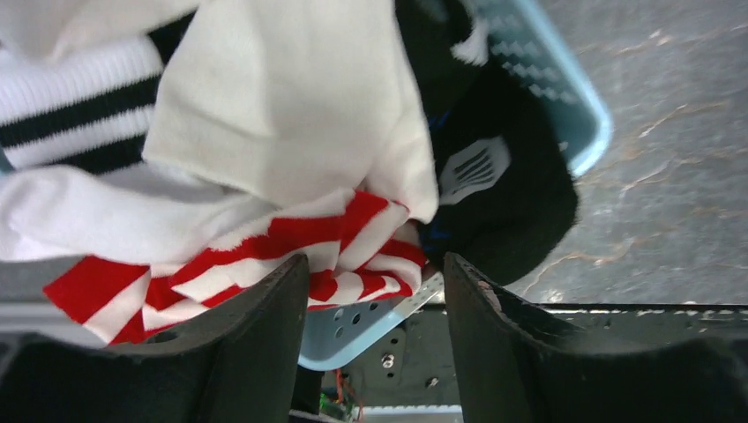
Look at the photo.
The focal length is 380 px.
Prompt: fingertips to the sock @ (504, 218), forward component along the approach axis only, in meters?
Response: Roughly 0.023 m.

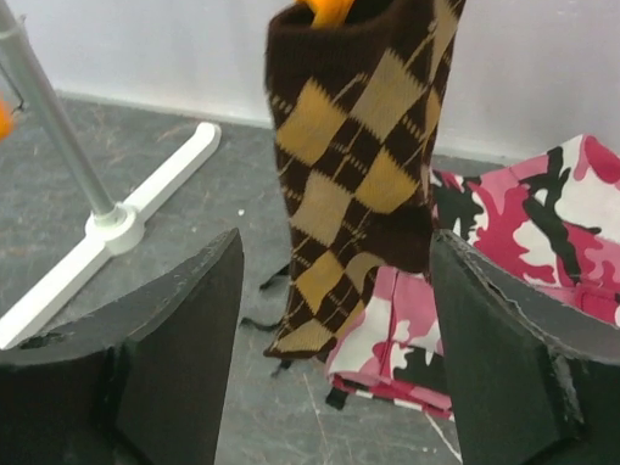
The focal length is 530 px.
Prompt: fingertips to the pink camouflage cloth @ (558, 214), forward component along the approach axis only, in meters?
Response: Roughly 0.209 m.

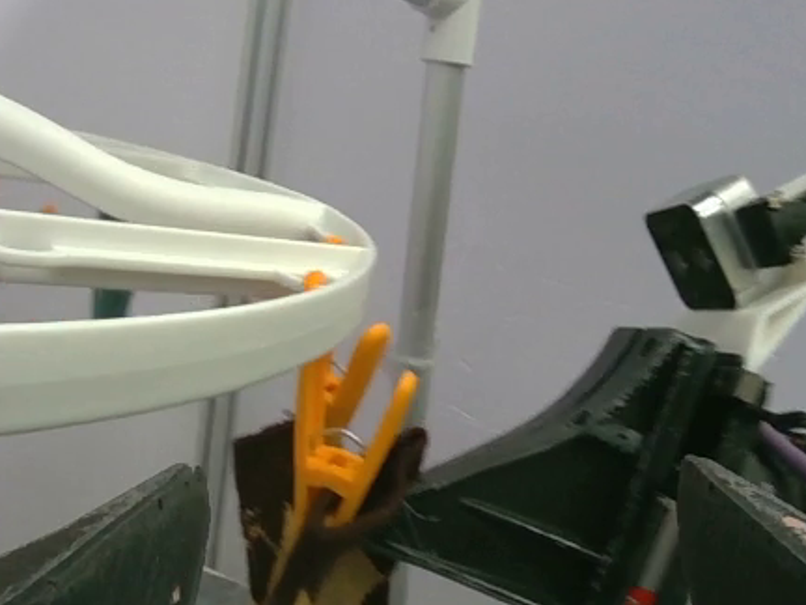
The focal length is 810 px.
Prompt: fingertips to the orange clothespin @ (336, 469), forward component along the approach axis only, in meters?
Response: Roughly 0.043 m.

